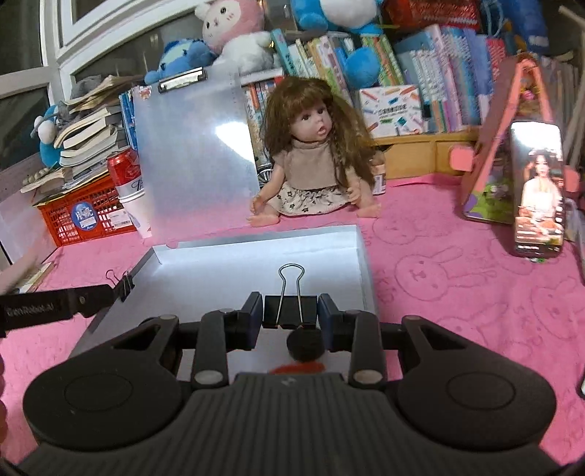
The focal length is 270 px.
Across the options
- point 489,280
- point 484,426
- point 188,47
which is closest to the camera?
point 484,426

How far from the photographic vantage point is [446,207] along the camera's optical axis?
1.300 ft

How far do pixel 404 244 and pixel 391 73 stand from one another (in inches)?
14.73

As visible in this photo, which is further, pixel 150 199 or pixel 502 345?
pixel 150 199

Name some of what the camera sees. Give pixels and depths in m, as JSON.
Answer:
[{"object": "upright clipboard", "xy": [193, 154], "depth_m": 0.473}, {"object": "bookshelf", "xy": [421, 73], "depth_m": 0.421}]

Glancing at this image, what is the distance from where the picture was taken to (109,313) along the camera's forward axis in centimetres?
27.7

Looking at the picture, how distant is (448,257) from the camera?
294mm

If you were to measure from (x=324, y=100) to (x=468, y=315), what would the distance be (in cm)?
35.4

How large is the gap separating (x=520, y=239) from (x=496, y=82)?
0.820 feet

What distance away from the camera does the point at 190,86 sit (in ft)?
1.479

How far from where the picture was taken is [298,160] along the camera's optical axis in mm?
440

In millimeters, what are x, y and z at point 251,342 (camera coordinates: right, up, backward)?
(-14, -41, -97)

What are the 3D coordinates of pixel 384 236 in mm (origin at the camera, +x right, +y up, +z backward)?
(131, -5, -361)

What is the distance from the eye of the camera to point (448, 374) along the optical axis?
5.1cm

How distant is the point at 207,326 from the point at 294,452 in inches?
2.13

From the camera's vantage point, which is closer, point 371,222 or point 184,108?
point 371,222

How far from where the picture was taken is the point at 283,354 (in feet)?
0.737

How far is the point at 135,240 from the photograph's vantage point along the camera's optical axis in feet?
1.681
